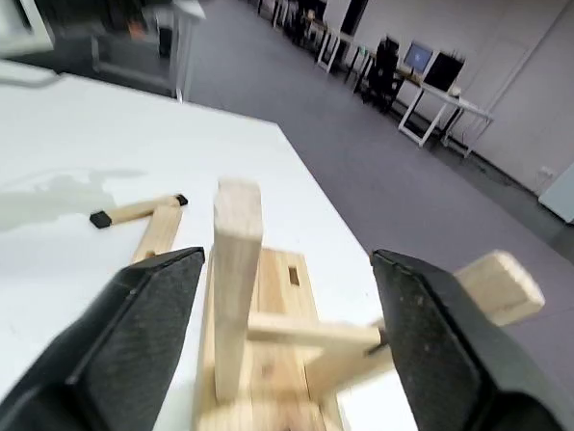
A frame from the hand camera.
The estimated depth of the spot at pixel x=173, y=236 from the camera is 39 centimeters.
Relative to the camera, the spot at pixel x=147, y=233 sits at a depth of 37 centimeters.
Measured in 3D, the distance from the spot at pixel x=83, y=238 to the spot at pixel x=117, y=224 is 4 centimeters.
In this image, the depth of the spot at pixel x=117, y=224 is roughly 40 centimeters.
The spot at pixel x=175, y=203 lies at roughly 46 centimeters from the camera.
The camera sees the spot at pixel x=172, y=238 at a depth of 38 centimeters.
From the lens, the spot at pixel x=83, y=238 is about 37 centimeters away.
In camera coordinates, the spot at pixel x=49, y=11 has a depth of 23 centimeters.
